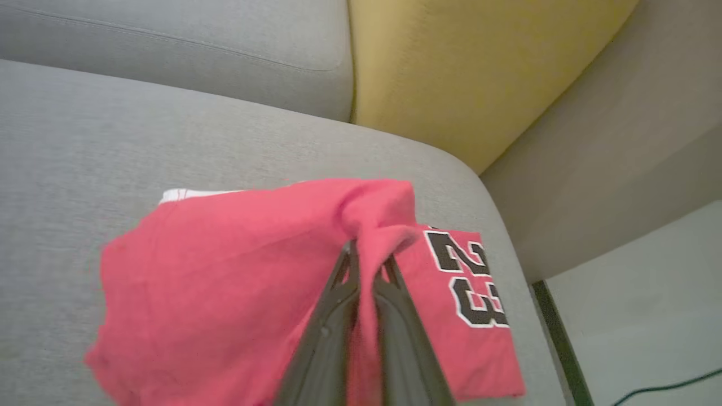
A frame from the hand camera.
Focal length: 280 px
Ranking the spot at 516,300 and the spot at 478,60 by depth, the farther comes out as the spot at 478,60.
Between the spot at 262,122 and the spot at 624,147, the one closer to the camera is the spot at 262,122.
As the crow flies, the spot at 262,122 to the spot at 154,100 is 11 cm.
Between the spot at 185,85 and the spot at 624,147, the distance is 66 cm.
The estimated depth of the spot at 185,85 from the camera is 42 cm.
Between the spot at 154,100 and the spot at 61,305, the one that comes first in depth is the spot at 61,305.
